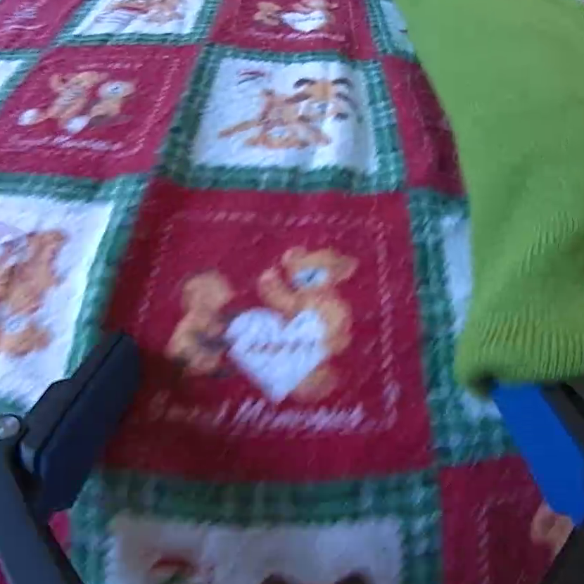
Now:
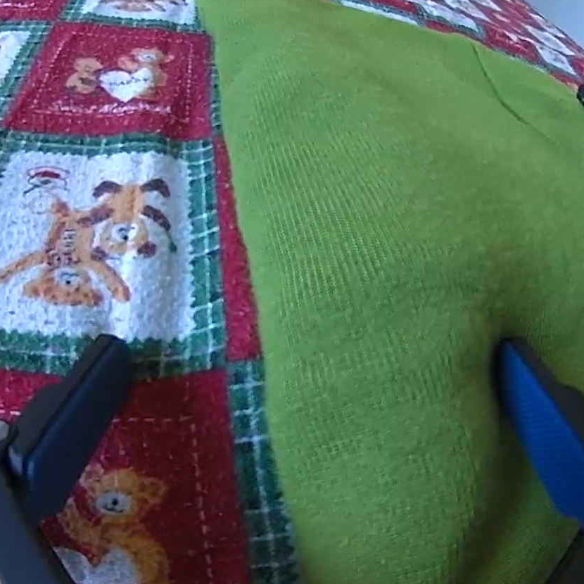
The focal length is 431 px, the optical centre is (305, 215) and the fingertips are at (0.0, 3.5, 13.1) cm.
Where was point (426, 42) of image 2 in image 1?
out of view
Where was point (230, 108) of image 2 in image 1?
[420, 17]
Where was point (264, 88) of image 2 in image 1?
[447, 1]
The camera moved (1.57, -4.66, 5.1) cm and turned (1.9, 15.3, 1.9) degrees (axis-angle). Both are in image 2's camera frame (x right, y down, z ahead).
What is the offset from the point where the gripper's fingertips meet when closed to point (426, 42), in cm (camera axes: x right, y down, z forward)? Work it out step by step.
In image 1: out of view, so can't triangulate
Depth: about 22.3 cm
Right of the camera: about 6.8 cm
Down from the camera: about -9.8 cm
Offset = (right, down, depth) - fingertips = (6.8, -9.8, 22.3) - (0.0, 3.5, 13.1) = (6.8, -13.3, 9.2) cm
Between the fingers? no
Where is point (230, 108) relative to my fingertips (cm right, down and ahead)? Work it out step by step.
In image 1: (420, 17)
Lens distortion: too large to triangulate
Depth: about 15.1 cm
Right of the camera: about -2.7 cm
Down from the camera: about -3.9 cm
Offset = (right, down, depth) - fingertips = (-2.7, -3.9, 15.1) - (0.0, 3.5, 13.1) = (-2.7, -7.4, 2.0) cm
Between the fingers? no
